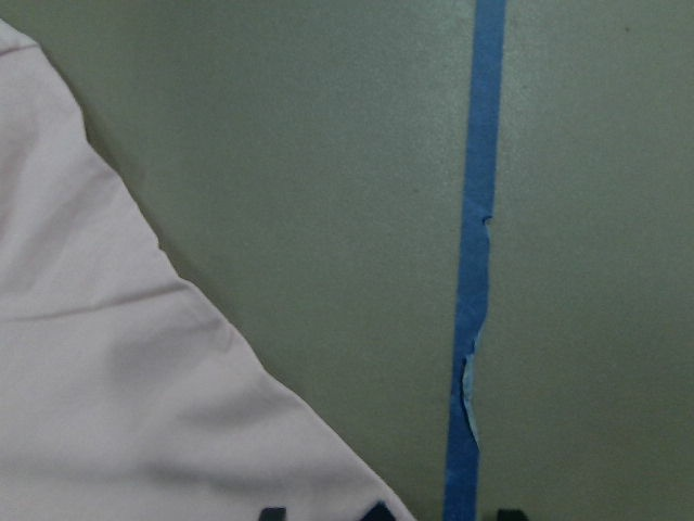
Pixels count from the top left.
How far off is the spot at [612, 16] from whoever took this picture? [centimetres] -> About 16.9 centimetres
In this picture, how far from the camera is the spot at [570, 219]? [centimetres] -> About 16.2 centimetres
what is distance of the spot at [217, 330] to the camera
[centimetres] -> About 16.3 centimetres
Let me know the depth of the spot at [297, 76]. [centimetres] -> About 17.3 centimetres
